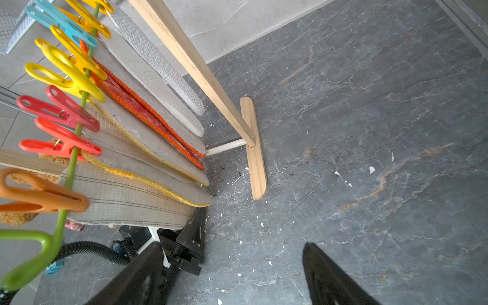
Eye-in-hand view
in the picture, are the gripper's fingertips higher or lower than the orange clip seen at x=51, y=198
lower
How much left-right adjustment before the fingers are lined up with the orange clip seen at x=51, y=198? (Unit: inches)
5.2 inches to the left
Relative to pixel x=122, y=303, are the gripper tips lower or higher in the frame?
higher
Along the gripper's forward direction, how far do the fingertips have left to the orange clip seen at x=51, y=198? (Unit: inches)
approximately 1.2 inches
